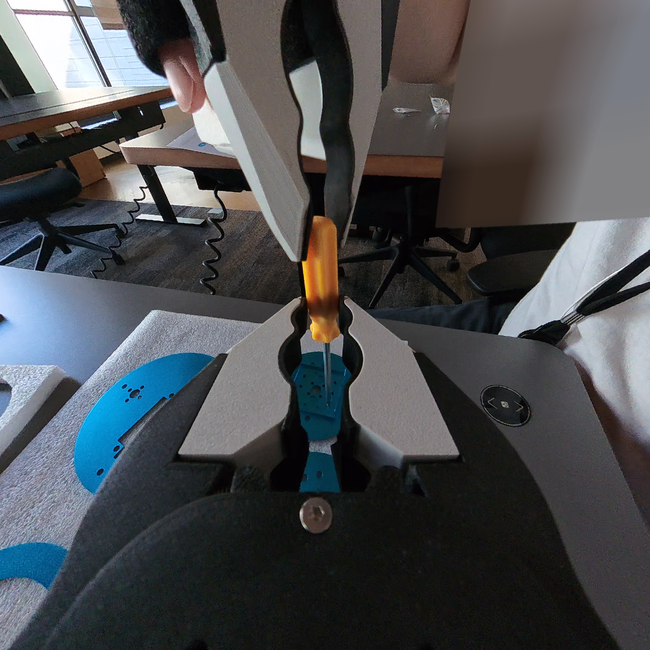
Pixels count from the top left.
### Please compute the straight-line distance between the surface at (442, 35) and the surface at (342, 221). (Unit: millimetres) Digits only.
234

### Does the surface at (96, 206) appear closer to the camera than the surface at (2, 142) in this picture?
no

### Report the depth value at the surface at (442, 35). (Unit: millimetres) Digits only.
224

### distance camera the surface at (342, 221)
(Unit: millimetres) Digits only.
123

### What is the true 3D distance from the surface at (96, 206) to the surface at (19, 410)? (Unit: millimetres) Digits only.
2881

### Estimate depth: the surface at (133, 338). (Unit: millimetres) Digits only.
278

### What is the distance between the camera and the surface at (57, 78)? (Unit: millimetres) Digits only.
2852

